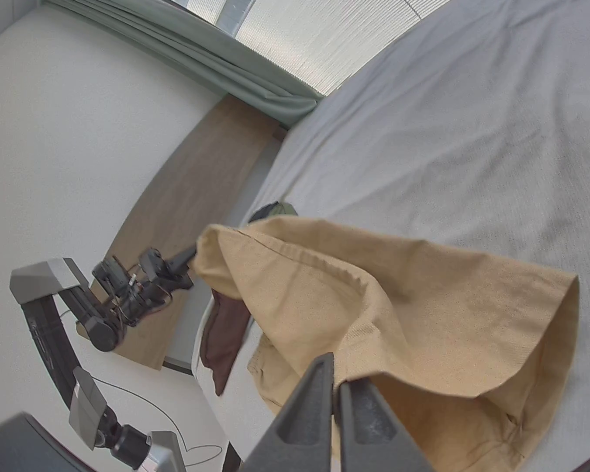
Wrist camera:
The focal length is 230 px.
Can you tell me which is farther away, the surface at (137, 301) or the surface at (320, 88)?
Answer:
the surface at (320, 88)
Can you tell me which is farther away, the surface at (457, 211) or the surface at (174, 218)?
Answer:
the surface at (174, 218)
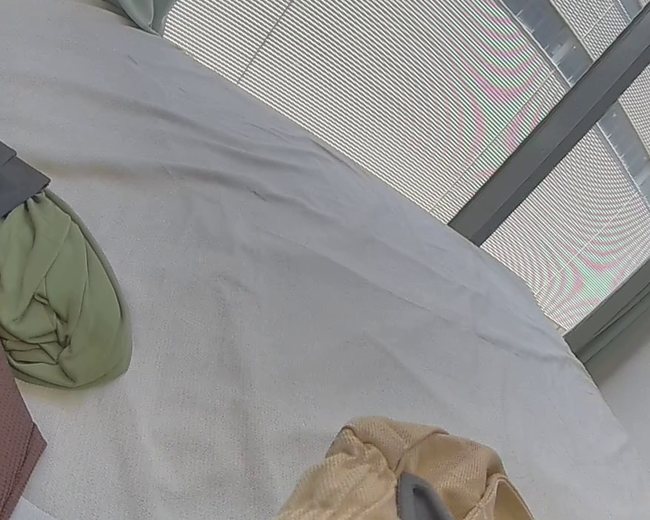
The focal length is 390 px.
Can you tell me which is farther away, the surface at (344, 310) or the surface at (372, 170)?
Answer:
the surface at (372, 170)
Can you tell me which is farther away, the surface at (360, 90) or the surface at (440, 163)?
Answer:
the surface at (440, 163)
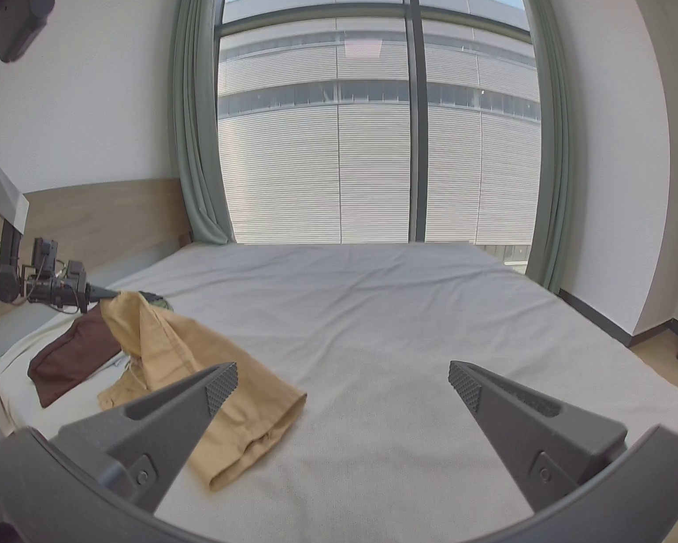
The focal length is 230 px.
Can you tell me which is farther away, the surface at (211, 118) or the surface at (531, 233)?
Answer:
the surface at (531, 233)
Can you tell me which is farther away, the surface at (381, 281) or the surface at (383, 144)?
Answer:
the surface at (383, 144)
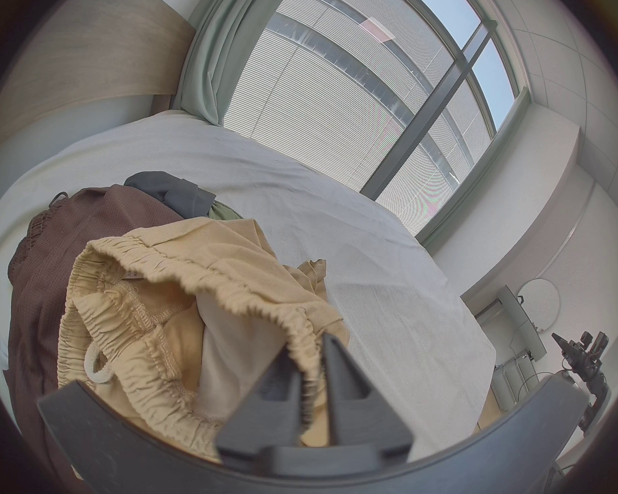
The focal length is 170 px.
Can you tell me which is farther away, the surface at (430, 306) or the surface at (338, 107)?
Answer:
the surface at (338, 107)
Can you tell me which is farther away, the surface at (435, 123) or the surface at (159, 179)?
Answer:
the surface at (435, 123)
